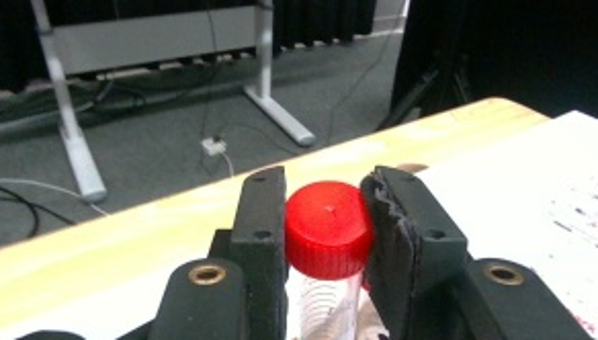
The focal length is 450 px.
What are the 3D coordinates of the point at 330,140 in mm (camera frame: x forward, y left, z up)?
(1654, -115, 108)

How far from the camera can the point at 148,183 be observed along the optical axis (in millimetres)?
1381

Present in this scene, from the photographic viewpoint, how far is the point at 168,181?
1394mm

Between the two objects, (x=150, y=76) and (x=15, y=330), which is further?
(x=150, y=76)

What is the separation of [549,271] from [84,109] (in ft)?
5.752

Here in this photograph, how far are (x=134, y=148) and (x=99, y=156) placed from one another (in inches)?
4.61

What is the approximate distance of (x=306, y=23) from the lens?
7.656 ft

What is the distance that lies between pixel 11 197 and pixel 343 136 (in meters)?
1.112

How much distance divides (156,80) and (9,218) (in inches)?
38.78

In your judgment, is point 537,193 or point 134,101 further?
point 134,101

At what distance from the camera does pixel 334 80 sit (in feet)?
6.951

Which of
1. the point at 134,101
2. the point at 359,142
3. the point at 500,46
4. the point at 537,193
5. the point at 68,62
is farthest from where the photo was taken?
the point at 134,101

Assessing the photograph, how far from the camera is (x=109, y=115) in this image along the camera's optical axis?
172.1 centimetres

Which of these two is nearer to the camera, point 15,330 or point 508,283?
point 508,283

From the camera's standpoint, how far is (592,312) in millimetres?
258

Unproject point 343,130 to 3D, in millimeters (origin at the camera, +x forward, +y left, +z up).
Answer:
(1730, -167, 152)

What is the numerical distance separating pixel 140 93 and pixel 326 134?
81.9cm

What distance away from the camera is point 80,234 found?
0.340 m

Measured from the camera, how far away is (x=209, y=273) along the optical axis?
6.9cm

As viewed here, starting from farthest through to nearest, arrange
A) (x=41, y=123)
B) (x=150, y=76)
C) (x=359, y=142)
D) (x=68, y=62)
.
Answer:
(x=150, y=76) > (x=41, y=123) > (x=68, y=62) > (x=359, y=142)

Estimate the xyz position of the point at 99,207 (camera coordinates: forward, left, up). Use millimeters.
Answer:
(1264, 578, -110)

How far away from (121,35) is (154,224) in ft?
4.286

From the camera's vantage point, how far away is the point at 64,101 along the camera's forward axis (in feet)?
4.656
